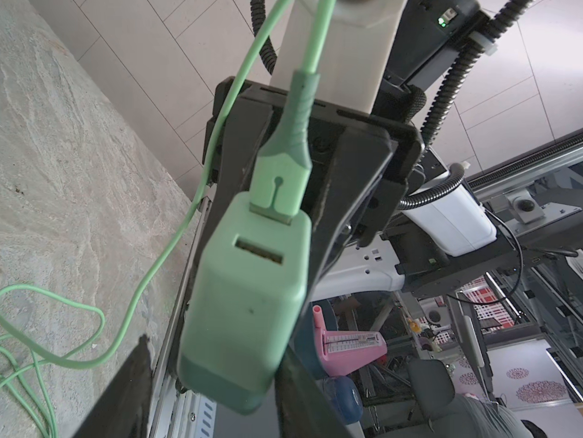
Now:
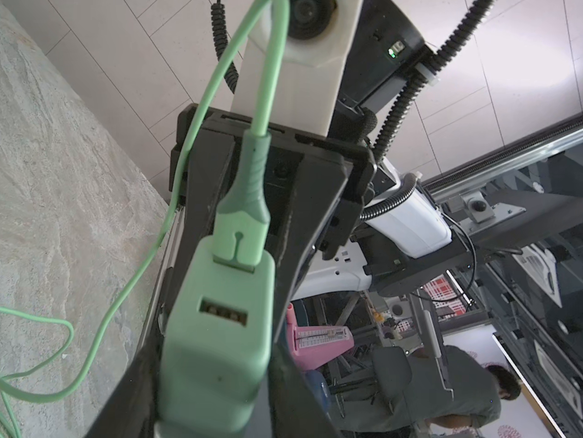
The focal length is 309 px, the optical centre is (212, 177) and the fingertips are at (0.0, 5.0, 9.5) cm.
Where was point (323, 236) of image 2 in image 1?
[360, 217]
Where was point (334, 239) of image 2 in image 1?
[371, 222]
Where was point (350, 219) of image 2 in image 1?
[390, 203]
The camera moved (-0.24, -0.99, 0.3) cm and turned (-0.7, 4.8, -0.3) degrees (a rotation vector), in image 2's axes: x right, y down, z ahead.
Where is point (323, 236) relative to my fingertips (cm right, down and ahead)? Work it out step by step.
In image 1: (360, 217)
Lens distortion: small
Without the rotation = (360, 217) rotated by (0.7, -4.8, 0.3) degrees = (329, 213)
Parallax in y = 213 - 236 = -23 px
Pixels from centre = 213 - 177 = 36 px
Depth = (focal length × move down - pixels from centre × move ahead) / parallax = (309 × (-0.99) - 36 × 0.3) / (-23) = (-305.91 - 10.8) / (-23) = -316.71 / (-23) = 13.8 cm
Right of the camera = (x - centre x) × depth / focal length = (323 - 212) × 13.8 / 309 = 5.0 cm
Down from the camera = (y - centre y) × depth / focal length = (236 - 177) × 13.8 / 309 = 2.6 cm
From the fingertips = (right, down, depth) - fingertips = (5.0, 2.6, 13.8) - (0.0, 5.0, 9.5) = (5.0, -2.4, 4.3) cm
Between the fingers? no
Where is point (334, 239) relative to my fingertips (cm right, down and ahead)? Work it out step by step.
In image 1: (371, 222)
Lens distortion: small, but non-square pixels can throw off triangulation
Estimated depth ≈ 15.8 cm
Right of the camera ≈ 6.2 cm
Down from the camera ≈ 2.9 cm
From the fingertips = (right, down, depth) - fingertips = (6.2, 2.9, 15.8) - (0.0, 5.0, 9.5) = (6.2, -2.1, 6.3) cm
Between the fingers? no
